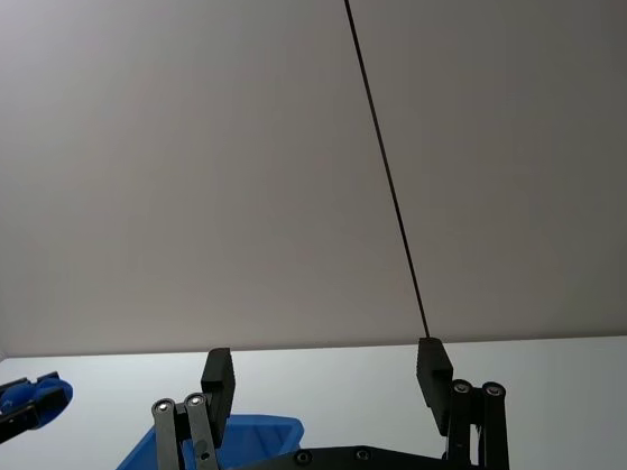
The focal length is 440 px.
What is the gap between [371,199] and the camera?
1.787 feet

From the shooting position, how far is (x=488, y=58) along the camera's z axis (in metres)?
0.440

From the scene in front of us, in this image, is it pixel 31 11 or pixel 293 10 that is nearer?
pixel 293 10

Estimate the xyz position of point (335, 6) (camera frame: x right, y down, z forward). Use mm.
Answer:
(24, -246, 477)

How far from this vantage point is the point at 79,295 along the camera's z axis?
815 millimetres

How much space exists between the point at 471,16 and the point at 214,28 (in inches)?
11.52

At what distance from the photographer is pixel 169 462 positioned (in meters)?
0.127

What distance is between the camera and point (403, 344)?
23.95 inches

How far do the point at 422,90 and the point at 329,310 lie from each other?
32.0 centimetres

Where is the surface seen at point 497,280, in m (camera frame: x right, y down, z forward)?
(0.220, 0.055, 0.526)

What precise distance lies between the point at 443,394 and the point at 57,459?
0.634 meters

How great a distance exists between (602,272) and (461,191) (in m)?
0.174

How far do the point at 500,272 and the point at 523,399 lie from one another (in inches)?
5.73

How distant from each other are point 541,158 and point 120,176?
1.878 ft

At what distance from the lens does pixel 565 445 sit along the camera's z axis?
15.03 inches

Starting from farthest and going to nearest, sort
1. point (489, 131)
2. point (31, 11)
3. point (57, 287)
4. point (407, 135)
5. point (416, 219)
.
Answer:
point (57, 287), point (31, 11), point (416, 219), point (407, 135), point (489, 131)

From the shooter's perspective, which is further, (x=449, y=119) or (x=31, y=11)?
(x=31, y=11)

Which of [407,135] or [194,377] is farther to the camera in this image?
[194,377]

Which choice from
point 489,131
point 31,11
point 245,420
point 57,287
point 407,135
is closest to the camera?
point 245,420

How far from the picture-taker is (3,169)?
0.752 m

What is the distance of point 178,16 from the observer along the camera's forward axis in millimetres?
542

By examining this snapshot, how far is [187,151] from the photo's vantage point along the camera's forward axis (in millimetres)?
616

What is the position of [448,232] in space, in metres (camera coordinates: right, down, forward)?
(0.160, -0.002, 0.526)
